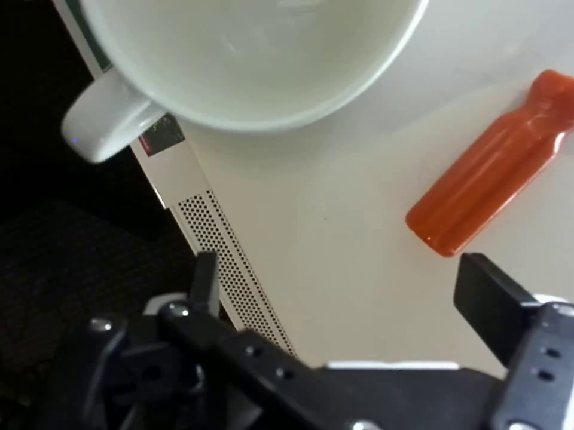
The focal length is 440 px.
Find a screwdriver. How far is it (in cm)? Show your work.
Location: (491, 174)
Endpoints: (514, 110), (556, 153)
Span in the image = √((556 − 514)² + (153 − 110)²) = 60 px
Physical span ≈ 2.4 cm
Depth = focal length × physical span / span in the image = 440 × 2.4 / 60 = 17.6 cm
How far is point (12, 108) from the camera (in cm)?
107.8
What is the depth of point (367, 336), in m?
0.26
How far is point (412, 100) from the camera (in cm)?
20.6
